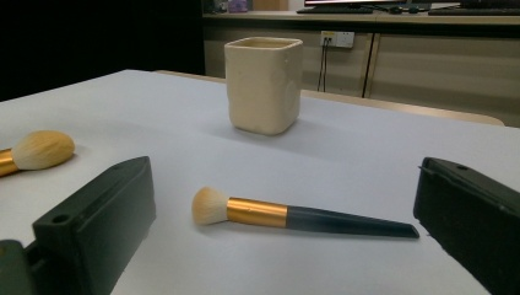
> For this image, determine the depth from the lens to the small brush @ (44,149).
0.276 m
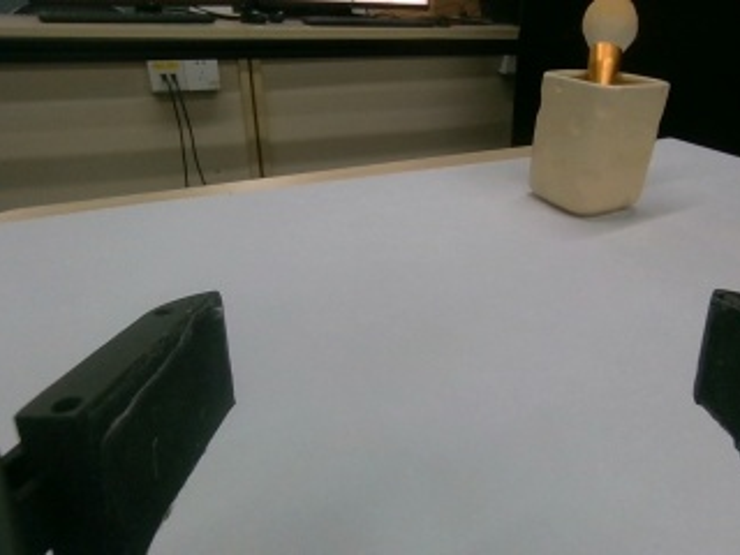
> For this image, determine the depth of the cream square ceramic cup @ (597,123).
0.389 m
